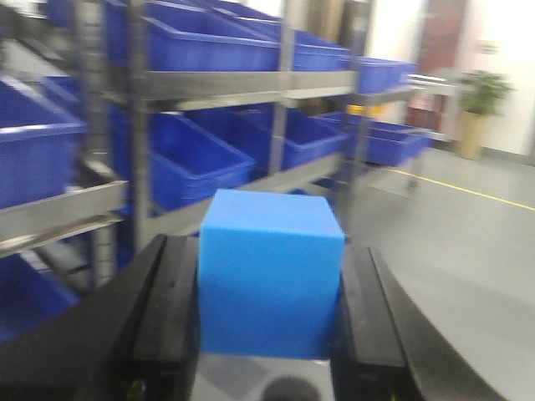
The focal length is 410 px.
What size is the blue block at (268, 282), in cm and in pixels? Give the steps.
True size ~ 4.1 cm
Edge pixels: (264, 355), (275, 193)
Apparent size = sqrt((275 - 264)**2 + (355 - 193)**2) = 162 px
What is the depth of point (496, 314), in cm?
223.9
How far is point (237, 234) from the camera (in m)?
0.091
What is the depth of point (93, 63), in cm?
93.5
